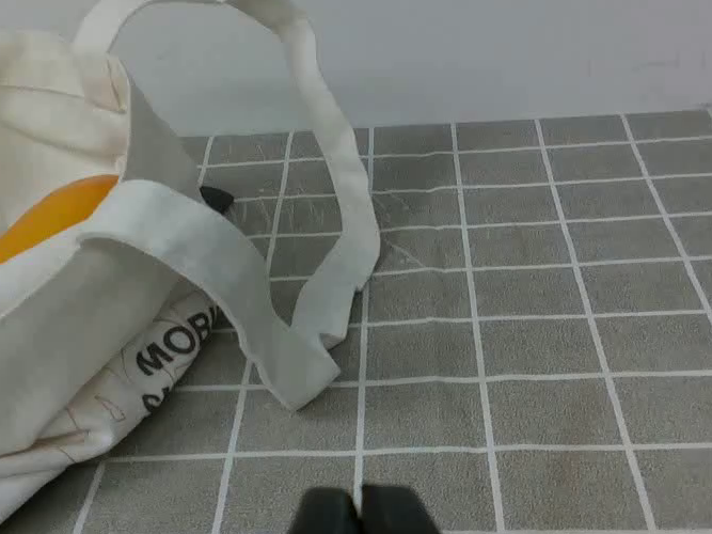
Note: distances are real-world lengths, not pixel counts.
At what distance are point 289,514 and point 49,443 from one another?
88 mm

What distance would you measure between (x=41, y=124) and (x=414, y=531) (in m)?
0.410

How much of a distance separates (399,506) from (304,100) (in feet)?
1.313

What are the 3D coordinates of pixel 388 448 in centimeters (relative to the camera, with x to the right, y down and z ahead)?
(1.2, 6.8, 36.2)

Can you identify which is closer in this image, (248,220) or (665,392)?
(665,392)

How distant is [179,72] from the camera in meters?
0.584

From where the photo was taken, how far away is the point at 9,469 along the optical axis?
0.323 metres

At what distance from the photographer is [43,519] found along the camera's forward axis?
13.48 inches

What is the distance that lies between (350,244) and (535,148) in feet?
0.474

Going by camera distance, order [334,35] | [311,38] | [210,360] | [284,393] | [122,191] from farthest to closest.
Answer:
[334,35] → [311,38] → [210,360] → [284,393] → [122,191]

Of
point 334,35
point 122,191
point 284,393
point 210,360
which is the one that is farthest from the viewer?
point 334,35

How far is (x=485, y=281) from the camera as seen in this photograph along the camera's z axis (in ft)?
1.473

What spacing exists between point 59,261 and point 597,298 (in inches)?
9.18

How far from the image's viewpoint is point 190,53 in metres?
0.577

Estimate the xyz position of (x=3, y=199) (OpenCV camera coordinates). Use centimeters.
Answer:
(-17.3, -3.3, 47.5)

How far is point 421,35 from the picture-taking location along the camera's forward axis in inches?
22.21

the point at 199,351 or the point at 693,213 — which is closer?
the point at 199,351

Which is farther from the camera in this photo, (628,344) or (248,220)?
(248,220)

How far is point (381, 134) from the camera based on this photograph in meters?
0.590

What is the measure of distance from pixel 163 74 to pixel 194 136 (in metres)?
0.043

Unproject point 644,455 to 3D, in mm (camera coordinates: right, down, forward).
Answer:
(104, 68, 350)

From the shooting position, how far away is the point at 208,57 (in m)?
0.578

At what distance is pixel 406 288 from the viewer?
1.471 feet
